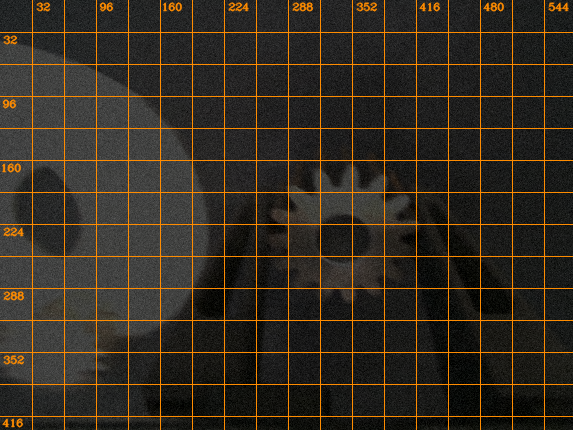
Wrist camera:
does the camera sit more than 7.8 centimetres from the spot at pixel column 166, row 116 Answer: yes
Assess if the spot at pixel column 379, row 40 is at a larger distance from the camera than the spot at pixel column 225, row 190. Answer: no
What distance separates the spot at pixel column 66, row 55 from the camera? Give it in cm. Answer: 16.2 centimetres
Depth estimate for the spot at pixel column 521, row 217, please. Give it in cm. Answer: 15.9 centimetres
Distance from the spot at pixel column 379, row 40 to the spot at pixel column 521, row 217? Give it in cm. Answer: 9.4 centimetres
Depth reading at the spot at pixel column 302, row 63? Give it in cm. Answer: 15.3 centimetres
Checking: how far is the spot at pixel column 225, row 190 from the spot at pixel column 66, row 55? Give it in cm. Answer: 8.5 centimetres
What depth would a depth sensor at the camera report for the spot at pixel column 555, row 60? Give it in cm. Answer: 14.1 centimetres
